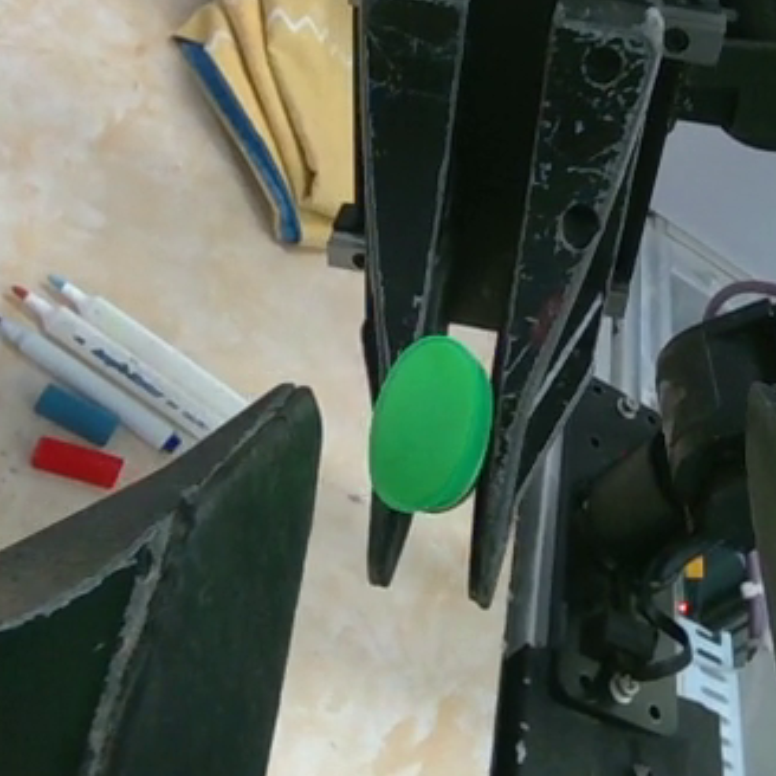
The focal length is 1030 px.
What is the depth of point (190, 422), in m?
0.418
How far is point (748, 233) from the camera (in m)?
0.791
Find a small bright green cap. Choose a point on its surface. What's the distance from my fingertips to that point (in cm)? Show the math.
Where the fingertips would meet: at (530, 412), depth ≈ 14.9 cm
Small bright green cap: at (434, 403), depth ≈ 17.4 cm
Forward = object depth − fingertip depth = 17.4 − 14.9 = 2.5 cm
Right of the fingertips ≈ -1.6 cm
Down from the fingertips ≈ 0.2 cm
Straight-line distance = √(forward² + right² + down²) = √(2.5² + (-1.6)² + 0.2²) = 3.0 cm
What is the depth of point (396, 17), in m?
0.200
